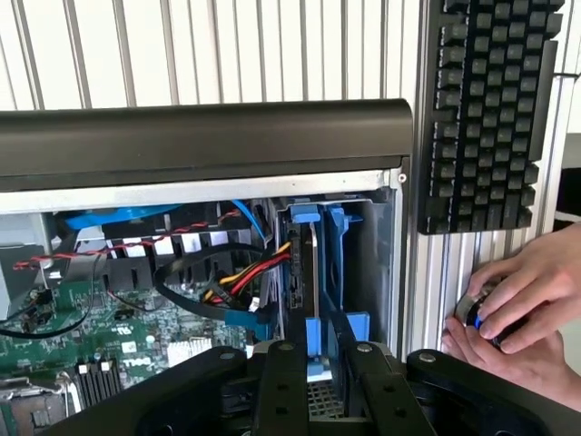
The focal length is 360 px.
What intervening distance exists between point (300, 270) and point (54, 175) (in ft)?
0.47

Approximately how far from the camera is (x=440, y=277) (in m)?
0.42

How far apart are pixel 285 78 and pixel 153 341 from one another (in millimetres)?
293

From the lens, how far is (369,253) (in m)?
0.26

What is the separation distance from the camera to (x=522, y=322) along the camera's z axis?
394 mm

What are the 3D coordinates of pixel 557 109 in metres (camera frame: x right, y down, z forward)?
(0.297, -0.125, 0.392)

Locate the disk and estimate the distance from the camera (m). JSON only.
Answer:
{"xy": [312, 272], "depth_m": 0.228}

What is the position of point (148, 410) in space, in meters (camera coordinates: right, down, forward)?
(-0.031, 0.041, 0.077)

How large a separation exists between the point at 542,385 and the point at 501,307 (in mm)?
118

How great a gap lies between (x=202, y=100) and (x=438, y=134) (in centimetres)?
23.0

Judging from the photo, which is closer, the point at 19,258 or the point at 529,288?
the point at 19,258

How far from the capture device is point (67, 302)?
343 mm

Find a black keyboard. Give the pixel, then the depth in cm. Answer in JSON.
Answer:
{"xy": [487, 109], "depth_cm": 34.3}

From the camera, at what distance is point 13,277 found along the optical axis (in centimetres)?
25.9

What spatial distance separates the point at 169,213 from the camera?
0.821 feet

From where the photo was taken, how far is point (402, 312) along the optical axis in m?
0.22

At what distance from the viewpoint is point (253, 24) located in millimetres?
331

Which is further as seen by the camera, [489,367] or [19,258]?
[489,367]

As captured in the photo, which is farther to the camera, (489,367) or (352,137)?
(489,367)
